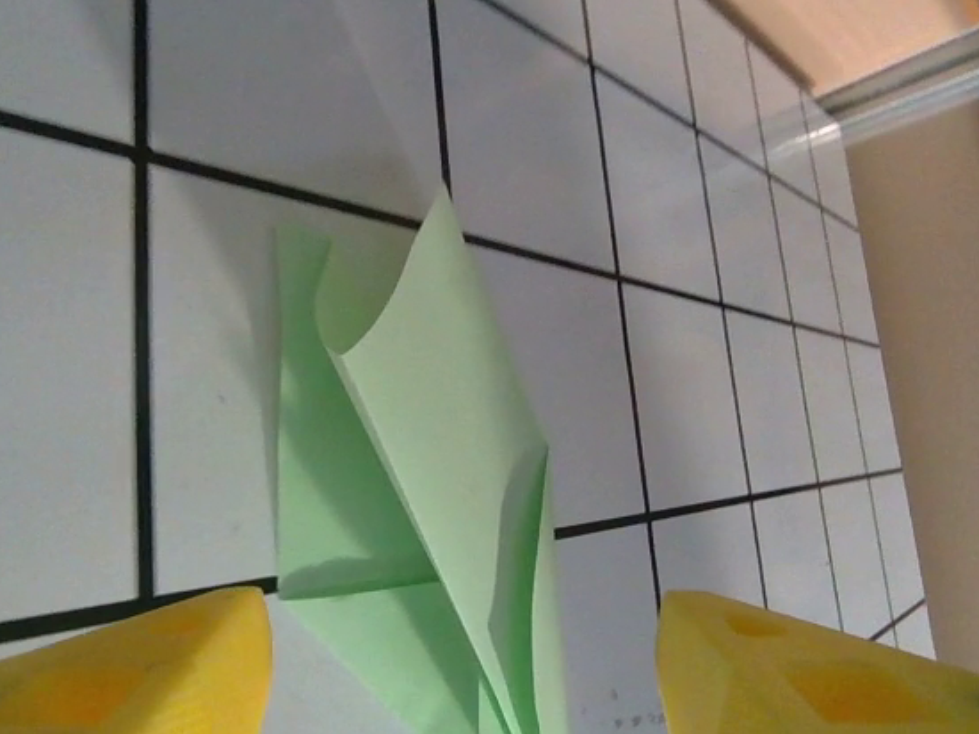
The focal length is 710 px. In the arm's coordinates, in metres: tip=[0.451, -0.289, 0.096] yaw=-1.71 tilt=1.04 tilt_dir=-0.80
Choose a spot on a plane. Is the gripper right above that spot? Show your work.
Plane: pixel (419, 471)
Spot straight below the gripper: (179, 606)
Error right in the picture ≈ 0.060 m
Error up in the picture ≈ 0.035 m
Picture right, in the arm's axes = (cos(yaw), sin(yaw)) = (cos(-1.71), sin(-1.71)) = (-0.139, -0.990)
Picture up, in the arm's axes = (-sin(yaw), cos(yaw)) = (0.990, -0.139)
Move = error right × picture right + error up × picture up = 0.060 × (-0.139, -0.990) + 0.035 × (0.990, -0.139) = (0.026, -0.064) m
New position = tip + move = (0.451, -0.289) + (0.026, -0.064) = (0.477, -0.353) m
Length of the move = √(0.026² + (-0.064)²) = 0.069 m
Lined up (within 0.02 m)? 0.069 ≥ 0.02, so no
